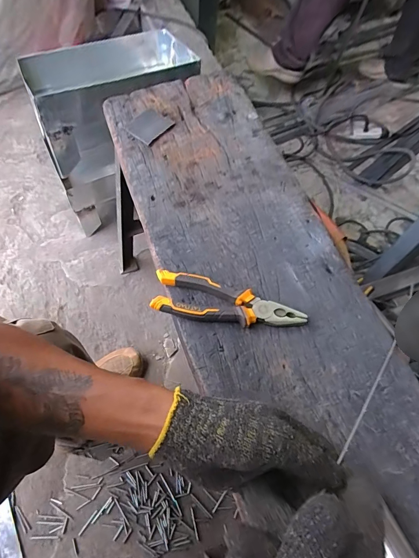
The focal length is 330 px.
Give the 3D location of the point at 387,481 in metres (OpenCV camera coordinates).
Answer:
(0.191, 0.223, 0.344)

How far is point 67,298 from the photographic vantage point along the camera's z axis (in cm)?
88.2

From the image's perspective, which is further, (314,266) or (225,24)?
(225,24)

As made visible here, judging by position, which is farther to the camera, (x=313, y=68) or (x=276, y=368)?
(x=313, y=68)

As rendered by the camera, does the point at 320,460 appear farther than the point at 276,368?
No

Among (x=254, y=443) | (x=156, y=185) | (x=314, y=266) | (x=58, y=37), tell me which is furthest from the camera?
(x=58, y=37)

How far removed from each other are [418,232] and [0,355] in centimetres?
98.8

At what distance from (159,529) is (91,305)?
1.864 feet

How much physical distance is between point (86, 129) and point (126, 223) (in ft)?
1.223

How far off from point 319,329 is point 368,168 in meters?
1.346

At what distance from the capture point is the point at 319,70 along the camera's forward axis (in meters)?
1.865

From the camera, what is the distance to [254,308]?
1.414 ft

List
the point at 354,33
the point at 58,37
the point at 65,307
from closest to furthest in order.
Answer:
the point at 65,307
the point at 58,37
the point at 354,33

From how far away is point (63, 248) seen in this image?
96.3 centimetres

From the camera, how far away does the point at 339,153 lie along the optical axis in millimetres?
1634

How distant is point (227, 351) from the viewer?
1.358 feet

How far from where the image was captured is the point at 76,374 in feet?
0.830

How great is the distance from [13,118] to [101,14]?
532 mm

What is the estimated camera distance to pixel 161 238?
49.9cm

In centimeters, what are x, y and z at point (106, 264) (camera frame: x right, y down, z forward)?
(-29.9, -2.6, 94.5)

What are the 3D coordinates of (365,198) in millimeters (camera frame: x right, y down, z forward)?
(612, -286, 1509)

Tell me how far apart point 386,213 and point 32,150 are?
132.8 centimetres

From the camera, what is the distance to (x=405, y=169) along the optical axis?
60.83 inches
